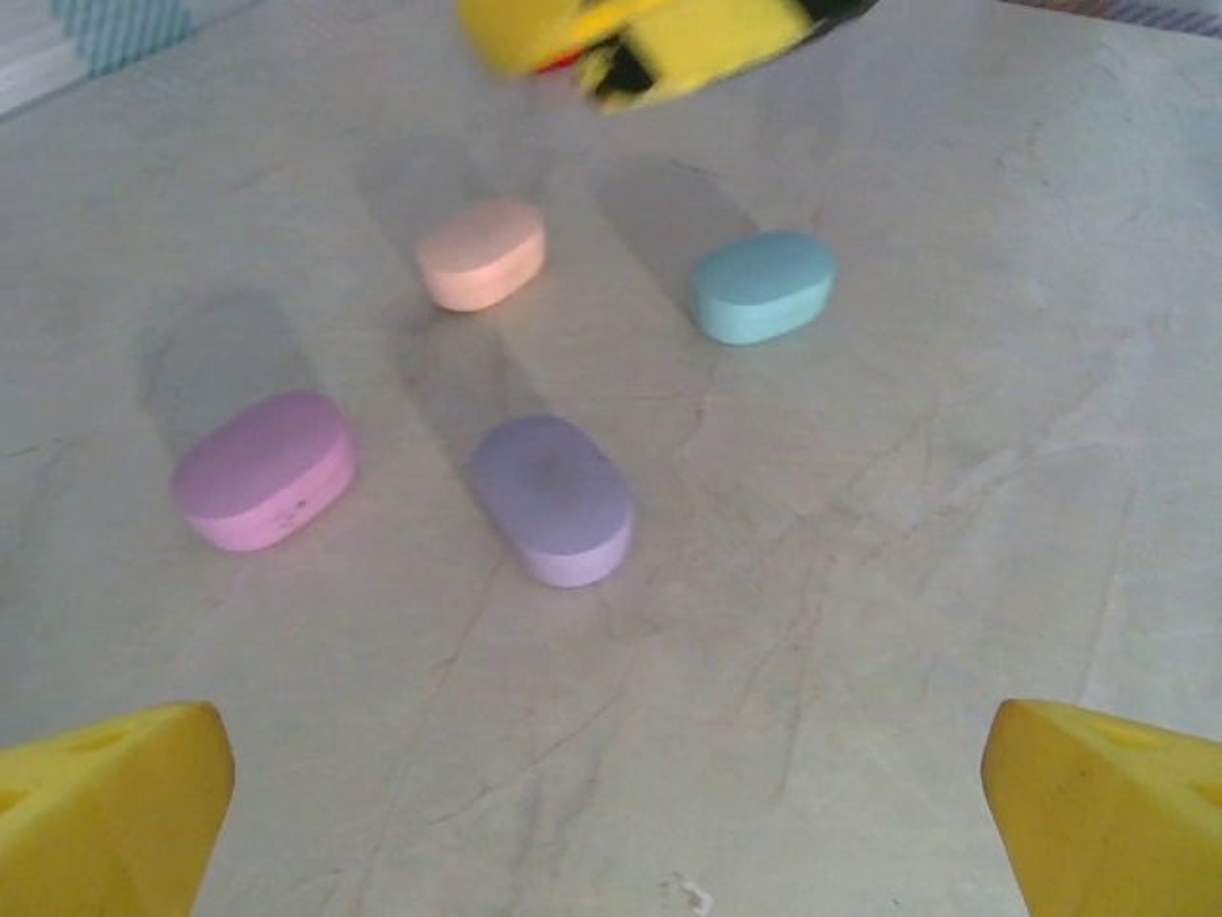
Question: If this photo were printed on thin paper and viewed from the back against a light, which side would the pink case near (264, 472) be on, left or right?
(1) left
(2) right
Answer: (2)

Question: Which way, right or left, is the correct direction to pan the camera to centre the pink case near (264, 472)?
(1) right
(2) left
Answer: (2)

